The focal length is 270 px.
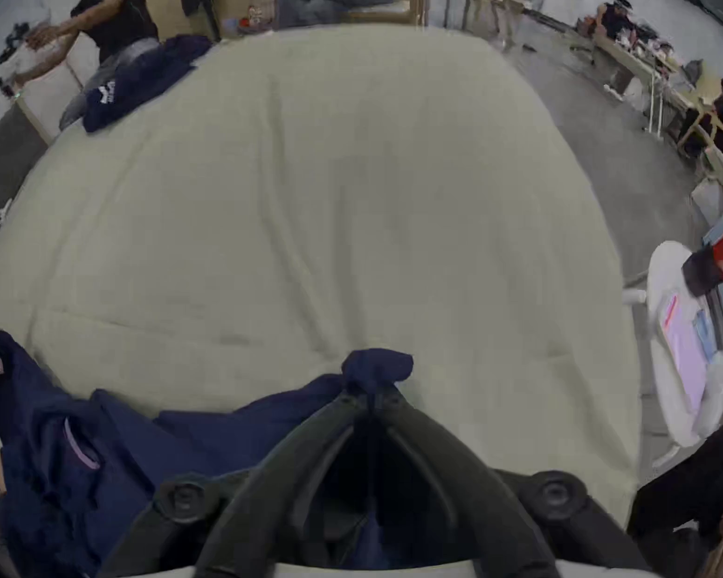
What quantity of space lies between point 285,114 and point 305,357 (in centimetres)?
29.0

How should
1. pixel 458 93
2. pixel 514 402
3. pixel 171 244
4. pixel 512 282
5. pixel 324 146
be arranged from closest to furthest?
pixel 514 402 < pixel 512 282 < pixel 171 244 < pixel 324 146 < pixel 458 93

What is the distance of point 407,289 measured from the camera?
185 millimetres

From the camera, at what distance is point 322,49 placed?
38.4 cm

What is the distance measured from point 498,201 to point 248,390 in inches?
10.07

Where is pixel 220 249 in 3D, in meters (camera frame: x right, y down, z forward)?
(-0.121, -0.033, 0.207)

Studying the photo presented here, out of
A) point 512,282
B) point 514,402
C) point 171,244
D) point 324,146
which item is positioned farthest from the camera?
point 324,146

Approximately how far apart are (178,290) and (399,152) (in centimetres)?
24.2

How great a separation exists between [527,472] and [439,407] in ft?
0.283

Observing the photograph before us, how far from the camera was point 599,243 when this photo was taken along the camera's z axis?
0.193 m

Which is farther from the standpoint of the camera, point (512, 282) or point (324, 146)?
point (324, 146)

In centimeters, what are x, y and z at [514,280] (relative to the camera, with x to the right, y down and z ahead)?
(11.9, -0.6, 18.4)

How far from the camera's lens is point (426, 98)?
0.281 meters

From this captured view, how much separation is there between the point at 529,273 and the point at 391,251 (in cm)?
11.4

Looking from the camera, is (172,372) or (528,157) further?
(528,157)

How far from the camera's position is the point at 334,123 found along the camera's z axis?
0.861ft

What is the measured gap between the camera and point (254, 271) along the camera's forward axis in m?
0.197

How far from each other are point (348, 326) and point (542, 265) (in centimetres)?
16.5

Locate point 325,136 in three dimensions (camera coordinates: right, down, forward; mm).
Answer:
(-40, -163, 253)

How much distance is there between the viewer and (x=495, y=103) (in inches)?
11.07

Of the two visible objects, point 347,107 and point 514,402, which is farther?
point 347,107

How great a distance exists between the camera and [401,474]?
0.070 meters

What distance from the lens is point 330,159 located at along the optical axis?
0.782 ft
